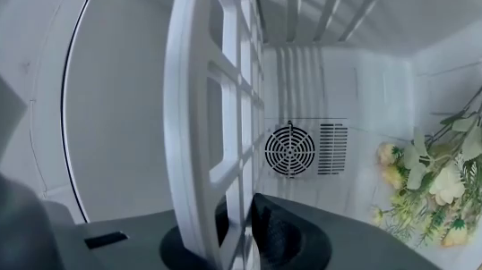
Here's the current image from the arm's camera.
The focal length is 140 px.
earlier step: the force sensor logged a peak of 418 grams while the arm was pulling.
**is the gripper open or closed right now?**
it looks closed on the white grid-like piece.

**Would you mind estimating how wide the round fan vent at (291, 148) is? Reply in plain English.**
roughly 7.8 centimetres

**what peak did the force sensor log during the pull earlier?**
it logged a peak of 418 grams.

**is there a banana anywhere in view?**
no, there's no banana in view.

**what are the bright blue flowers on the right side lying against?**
the flowers on the right aren't bright blue, they're pale yellow and cream, and they're against a white surface.

